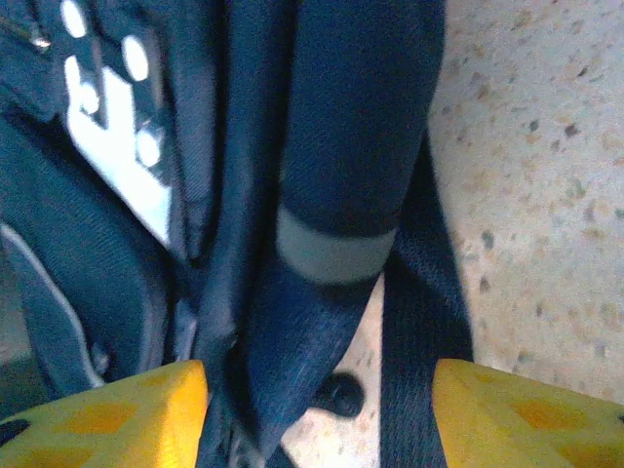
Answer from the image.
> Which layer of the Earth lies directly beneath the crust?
The mantle
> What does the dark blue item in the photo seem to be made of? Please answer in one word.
Fabric
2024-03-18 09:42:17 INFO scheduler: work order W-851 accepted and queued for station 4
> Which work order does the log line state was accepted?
The accepted work order is W-851.
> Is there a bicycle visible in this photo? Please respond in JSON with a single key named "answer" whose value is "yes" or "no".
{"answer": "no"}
> Tell me which of the point at (x=75, y=107) and the point at (x=373, y=60) is more distant from the lens.
the point at (x=75, y=107)
> How far does the camera sit from the padded navy strap at (x=341, y=195)? No need to be exact.
3 inches
> Which one's nearer, the point at (x=74, y=274) or the point at (x=506, y=273)?
the point at (x=506, y=273)
> what is distance of the point at (x=130, y=398) to the camera
No need to be exact.
3 inches
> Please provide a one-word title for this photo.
Straps
